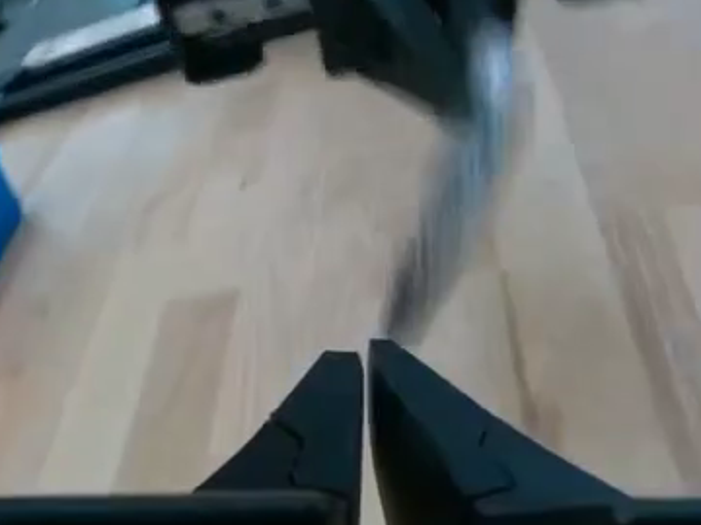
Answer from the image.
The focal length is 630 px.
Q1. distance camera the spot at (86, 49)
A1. Close to 627 millimetres.

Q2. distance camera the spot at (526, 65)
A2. Close to 399 millimetres.

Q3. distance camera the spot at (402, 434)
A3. Close to 81 millimetres.

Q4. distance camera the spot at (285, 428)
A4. Close to 73 millimetres.

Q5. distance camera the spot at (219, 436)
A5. Close to 284 millimetres.

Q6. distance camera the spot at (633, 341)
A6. Close to 254 millimetres.

